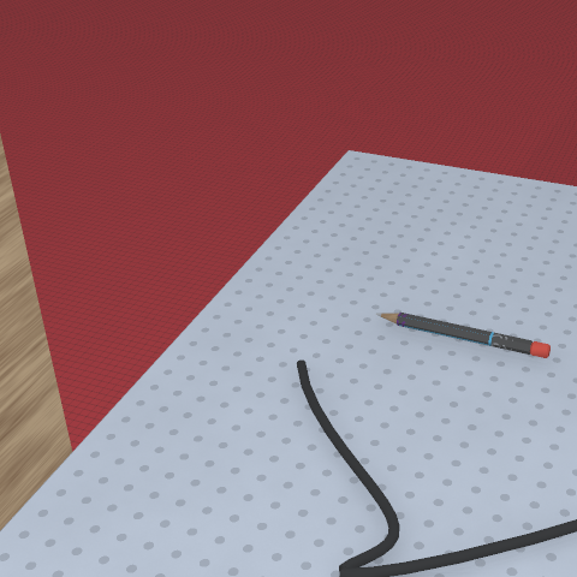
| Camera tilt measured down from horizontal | 33 deg |
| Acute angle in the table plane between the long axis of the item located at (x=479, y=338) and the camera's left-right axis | 26 deg |
